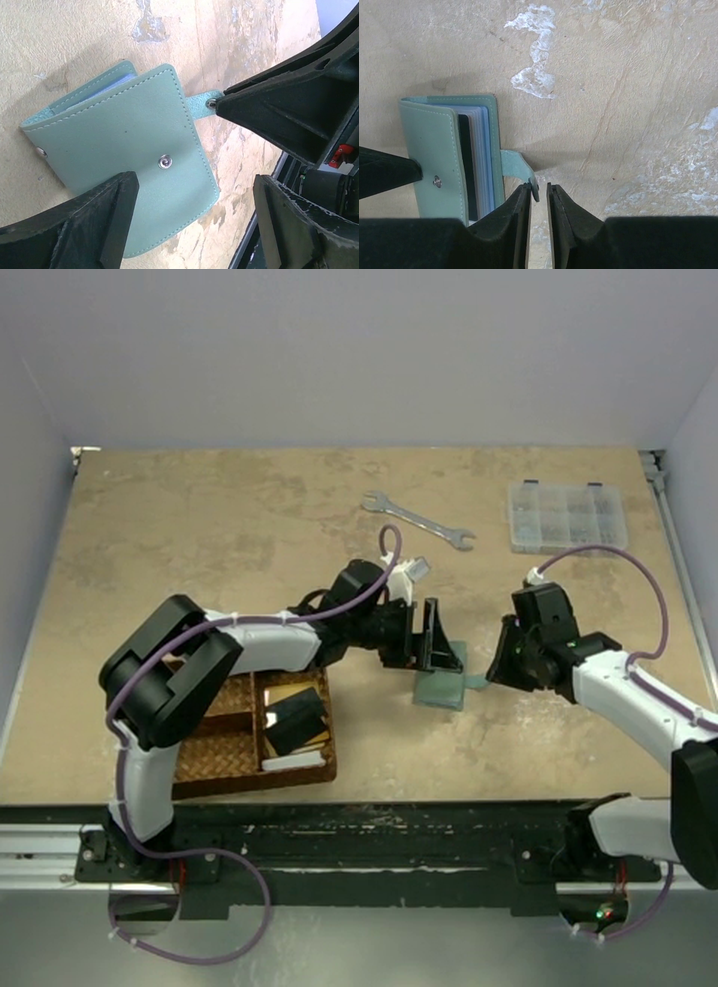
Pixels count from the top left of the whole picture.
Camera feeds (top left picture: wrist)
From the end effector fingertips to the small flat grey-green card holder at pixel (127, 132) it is 0.044 m.
